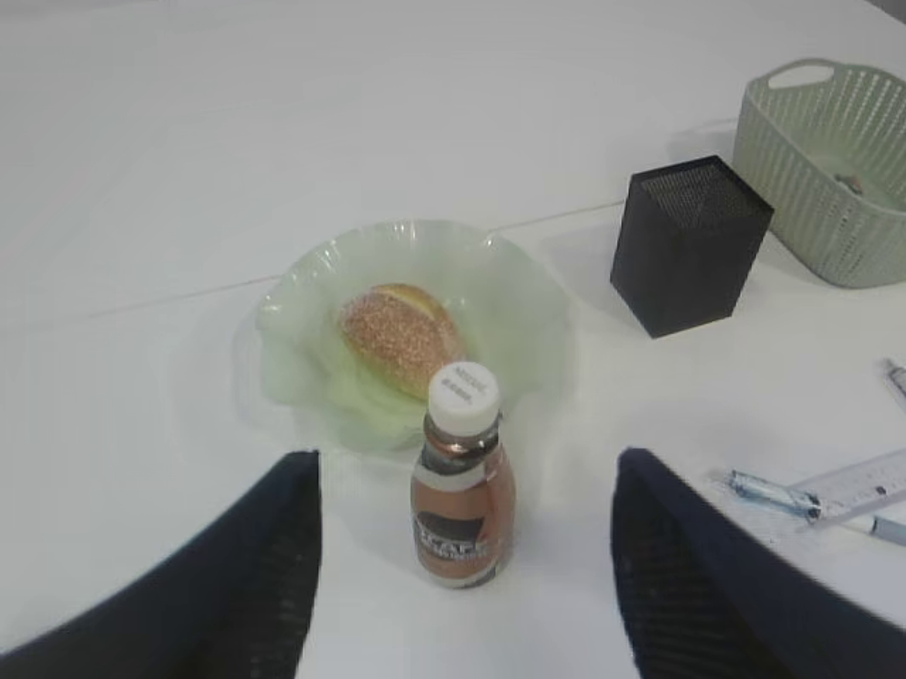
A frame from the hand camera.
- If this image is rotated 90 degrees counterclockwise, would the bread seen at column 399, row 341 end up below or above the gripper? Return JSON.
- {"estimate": "below"}
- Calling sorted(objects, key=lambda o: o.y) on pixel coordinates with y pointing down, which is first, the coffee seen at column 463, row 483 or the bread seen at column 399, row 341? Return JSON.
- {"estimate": "the bread"}
